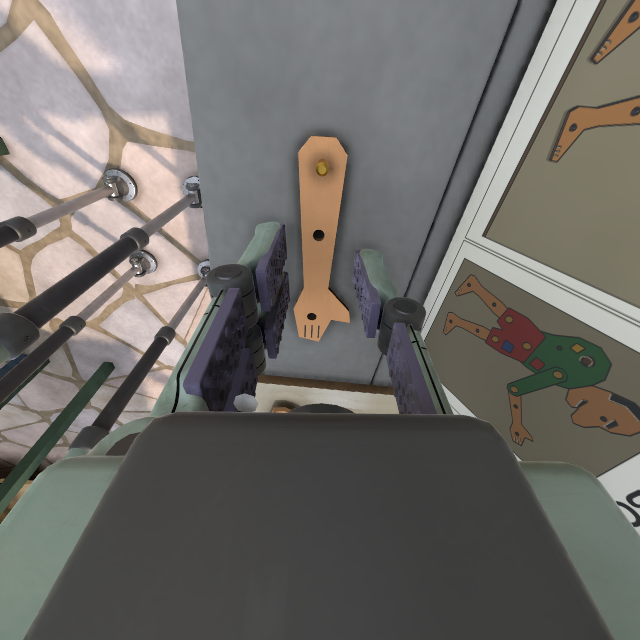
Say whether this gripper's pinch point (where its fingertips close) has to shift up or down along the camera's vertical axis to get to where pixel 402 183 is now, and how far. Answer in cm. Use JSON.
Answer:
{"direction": "up", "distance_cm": 5.5}

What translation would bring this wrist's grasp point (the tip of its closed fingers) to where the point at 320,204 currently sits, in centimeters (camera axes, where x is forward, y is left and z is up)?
(1.8, 0.0, 4.5)

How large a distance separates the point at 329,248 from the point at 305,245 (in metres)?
0.014

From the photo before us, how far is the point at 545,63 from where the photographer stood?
10.9 cm

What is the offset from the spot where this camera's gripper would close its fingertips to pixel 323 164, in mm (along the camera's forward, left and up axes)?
(-3, -1, 54)

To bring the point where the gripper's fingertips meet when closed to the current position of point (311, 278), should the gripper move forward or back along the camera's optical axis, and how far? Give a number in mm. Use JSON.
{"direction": "forward", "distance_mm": 47}

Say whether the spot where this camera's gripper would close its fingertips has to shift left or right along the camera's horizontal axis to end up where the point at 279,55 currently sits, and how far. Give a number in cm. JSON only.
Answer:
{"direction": "left", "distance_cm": 1.7}

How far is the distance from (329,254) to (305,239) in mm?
17

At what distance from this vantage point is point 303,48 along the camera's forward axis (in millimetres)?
115

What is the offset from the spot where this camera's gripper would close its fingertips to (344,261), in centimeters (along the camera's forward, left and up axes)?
(4.3, -1.5, 1.9)

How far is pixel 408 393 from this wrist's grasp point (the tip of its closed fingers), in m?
0.072

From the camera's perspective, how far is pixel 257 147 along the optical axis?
13.7cm

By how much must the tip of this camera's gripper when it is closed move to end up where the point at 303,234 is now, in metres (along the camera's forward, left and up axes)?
(0.029, 0.010, 0.032)

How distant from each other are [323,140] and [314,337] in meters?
0.126

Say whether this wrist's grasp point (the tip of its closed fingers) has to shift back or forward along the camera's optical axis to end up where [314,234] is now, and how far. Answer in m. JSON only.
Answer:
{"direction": "forward", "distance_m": 0.033}

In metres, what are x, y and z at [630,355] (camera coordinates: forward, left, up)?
(0.106, -0.120, -0.014)

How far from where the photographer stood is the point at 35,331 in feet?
1.240

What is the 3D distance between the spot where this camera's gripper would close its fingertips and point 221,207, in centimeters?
7.6

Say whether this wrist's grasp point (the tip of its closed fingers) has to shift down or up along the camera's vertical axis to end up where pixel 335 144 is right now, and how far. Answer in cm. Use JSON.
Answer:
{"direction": "up", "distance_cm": 6.6}

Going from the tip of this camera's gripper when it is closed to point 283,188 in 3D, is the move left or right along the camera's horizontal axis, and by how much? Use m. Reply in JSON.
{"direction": "left", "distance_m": 0.020}
